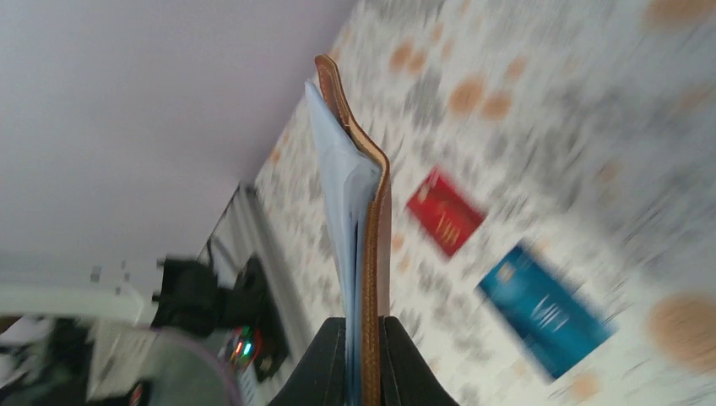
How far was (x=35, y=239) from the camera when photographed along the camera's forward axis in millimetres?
652

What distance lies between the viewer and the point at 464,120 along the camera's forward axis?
1.174 feet

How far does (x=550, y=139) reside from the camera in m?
0.286

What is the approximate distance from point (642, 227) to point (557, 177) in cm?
6.6

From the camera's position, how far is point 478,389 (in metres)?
0.269

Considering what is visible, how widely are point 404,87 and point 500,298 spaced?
27.7cm

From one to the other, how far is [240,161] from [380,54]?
368 millimetres

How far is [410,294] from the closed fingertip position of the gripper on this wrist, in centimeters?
25.7

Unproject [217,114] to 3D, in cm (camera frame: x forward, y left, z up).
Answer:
(65.9, 25.9, 16.7)

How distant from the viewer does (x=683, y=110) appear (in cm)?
22.6

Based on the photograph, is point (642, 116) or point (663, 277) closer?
point (663, 277)

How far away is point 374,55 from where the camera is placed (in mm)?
520

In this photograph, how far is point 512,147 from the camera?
1.015 ft

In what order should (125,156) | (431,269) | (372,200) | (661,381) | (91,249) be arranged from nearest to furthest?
(372,200) < (661,381) < (431,269) < (125,156) < (91,249)

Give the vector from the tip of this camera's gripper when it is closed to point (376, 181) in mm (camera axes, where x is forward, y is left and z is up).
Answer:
(2, -3, 41)

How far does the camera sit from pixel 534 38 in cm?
32.5

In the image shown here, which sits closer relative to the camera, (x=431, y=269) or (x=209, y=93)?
(x=431, y=269)

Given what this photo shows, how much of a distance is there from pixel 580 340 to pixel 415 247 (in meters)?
0.159

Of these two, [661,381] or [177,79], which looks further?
[177,79]

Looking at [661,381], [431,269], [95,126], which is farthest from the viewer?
[95,126]

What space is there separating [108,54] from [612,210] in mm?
672

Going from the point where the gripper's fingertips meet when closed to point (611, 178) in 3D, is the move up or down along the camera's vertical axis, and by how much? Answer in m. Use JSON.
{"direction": "up", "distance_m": 0.053}

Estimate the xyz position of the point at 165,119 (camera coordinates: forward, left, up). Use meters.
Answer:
(0.627, 0.339, 0.151)

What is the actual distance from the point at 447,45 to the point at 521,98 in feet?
0.445

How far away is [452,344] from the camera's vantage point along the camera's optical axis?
0.970ft

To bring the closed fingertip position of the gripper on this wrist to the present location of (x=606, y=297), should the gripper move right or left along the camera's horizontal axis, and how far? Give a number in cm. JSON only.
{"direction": "right", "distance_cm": 15.5}

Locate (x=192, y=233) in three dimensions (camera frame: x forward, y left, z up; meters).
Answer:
(0.772, 0.356, -0.057)
